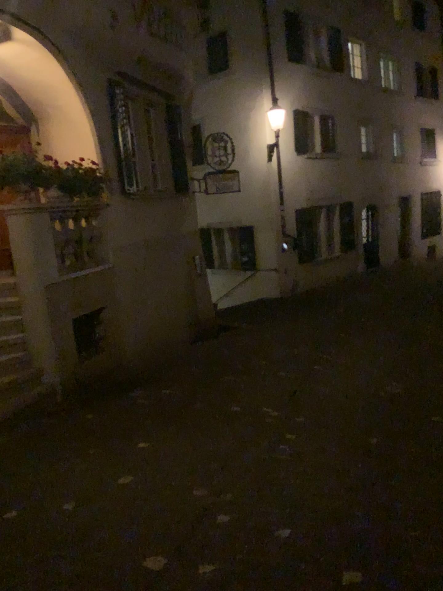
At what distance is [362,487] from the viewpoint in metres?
3.35

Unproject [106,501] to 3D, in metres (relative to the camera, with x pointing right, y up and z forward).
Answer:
(-0.78, -1.45, 3.34)

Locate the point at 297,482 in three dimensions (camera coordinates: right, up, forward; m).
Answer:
(0.55, -1.38, 3.48)

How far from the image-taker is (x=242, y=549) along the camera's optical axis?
8.95 ft

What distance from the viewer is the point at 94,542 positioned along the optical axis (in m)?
2.86

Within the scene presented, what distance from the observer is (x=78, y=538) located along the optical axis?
2.91 meters

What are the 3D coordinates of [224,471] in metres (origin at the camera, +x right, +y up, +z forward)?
(0.03, -1.41, 3.77)

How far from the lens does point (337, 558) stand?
258cm

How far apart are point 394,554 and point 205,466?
1641mm

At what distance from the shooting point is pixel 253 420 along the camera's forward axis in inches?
191

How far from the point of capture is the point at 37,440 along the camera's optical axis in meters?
4.39

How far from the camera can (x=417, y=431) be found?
426cm

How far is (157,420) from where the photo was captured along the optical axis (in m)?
4.92

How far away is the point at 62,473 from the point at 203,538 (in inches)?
56.3
